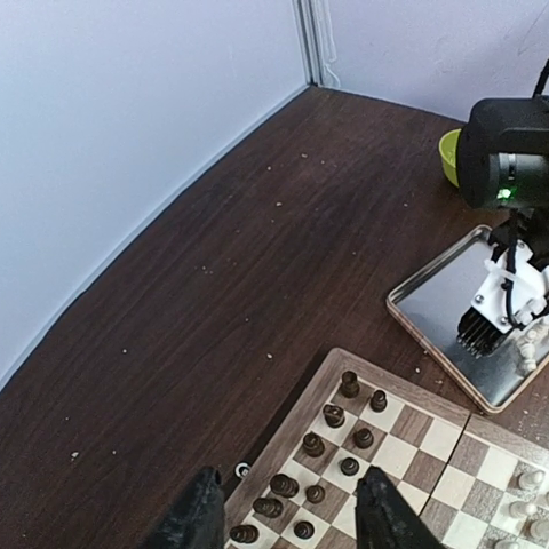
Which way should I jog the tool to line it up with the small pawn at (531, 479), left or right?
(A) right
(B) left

A

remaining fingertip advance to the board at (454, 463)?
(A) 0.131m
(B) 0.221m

A

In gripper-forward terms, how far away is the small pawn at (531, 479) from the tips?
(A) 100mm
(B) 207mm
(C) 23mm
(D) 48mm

A

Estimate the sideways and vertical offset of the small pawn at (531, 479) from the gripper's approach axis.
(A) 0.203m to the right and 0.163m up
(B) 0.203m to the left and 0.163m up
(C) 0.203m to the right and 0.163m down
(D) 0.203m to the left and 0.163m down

C

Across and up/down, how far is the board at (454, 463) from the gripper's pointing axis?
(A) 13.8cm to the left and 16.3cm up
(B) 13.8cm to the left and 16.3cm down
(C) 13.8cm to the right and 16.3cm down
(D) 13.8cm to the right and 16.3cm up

C

